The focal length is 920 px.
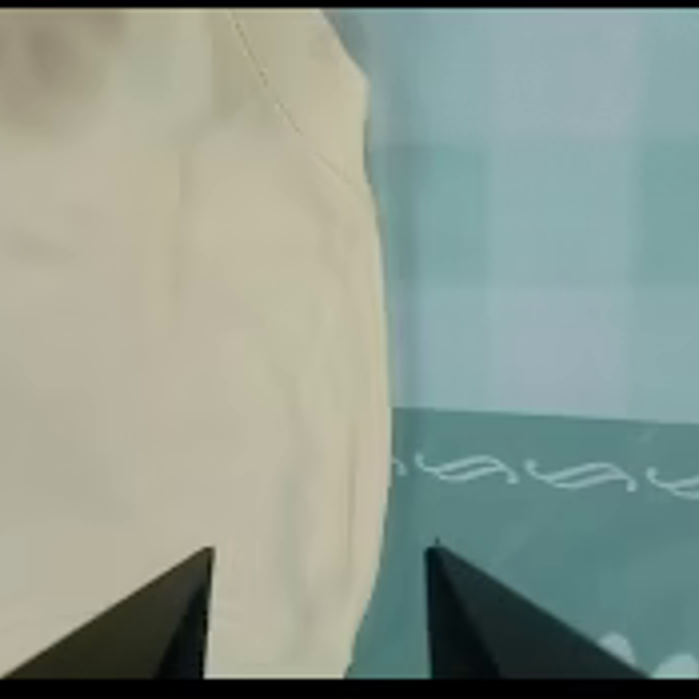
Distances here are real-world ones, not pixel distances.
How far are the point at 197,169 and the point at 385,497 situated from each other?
0.125 meters

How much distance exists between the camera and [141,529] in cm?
33.8

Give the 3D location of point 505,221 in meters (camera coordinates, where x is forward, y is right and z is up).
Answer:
(0.273, 0.046, 0.037)

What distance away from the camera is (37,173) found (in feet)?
1.000

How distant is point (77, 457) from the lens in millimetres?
336

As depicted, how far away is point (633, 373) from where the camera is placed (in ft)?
0.908

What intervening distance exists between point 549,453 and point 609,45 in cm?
12.1

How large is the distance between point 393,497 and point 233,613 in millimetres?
82

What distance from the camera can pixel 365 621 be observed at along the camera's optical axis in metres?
0.328

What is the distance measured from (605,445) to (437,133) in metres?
0.108

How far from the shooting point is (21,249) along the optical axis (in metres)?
0.315

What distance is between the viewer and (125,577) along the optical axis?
34.5 cm

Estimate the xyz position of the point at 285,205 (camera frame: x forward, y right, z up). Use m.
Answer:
(0.286, -0.020, 0.045)

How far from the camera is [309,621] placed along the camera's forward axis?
0.335 metres

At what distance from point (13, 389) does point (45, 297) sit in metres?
0.039

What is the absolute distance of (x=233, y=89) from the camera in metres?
0.278

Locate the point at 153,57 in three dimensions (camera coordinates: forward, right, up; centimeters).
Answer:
(28.2, -6.0, 8.9)

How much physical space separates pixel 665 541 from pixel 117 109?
21.9 cm
